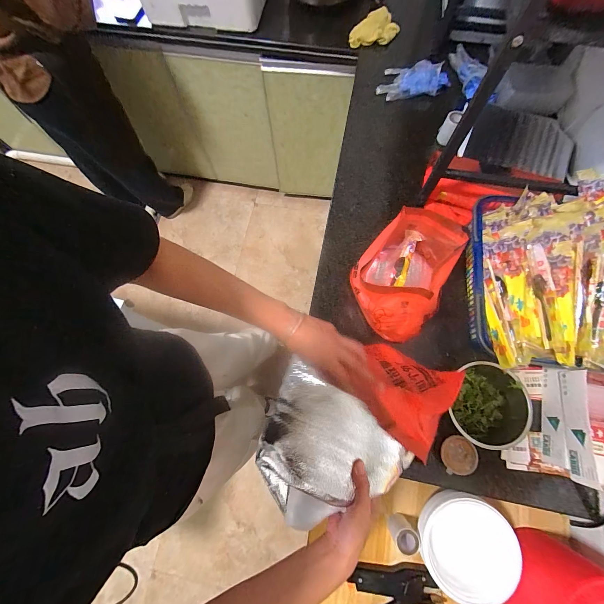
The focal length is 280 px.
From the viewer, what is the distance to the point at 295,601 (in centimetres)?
32.4

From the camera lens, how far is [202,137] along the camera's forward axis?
130.6 cm

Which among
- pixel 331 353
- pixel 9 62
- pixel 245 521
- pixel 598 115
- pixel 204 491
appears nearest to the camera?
pixel 331 353

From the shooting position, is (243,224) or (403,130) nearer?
(403,130)

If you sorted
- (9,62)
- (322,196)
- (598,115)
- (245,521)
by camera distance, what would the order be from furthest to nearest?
(322,196), (245,521), (9,62), (598,115)

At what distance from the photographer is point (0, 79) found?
0.81 m

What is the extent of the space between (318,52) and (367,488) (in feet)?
3.77

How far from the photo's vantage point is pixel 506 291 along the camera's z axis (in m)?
0.52

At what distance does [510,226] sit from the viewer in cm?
55.6

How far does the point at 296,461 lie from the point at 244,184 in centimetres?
150.1

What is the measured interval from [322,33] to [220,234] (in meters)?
0.94

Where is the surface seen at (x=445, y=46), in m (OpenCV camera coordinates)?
(0.428, -0.763, 0.824)

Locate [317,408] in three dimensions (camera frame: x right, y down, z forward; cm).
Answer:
(2.4, 15.9, 41.1)

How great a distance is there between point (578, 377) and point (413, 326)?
0.28m

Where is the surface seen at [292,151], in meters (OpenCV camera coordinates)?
(-0.044, -0.669, 1.222)

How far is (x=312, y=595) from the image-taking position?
0.33 metres

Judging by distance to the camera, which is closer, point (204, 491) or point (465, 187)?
point (204, 491)

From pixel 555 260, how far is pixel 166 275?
0.66 m

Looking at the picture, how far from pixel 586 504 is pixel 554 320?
0.34 metres

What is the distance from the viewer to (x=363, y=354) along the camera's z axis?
0.40 metres

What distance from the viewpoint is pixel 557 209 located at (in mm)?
544

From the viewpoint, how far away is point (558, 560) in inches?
17.25

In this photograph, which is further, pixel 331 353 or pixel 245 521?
pixel 245 521
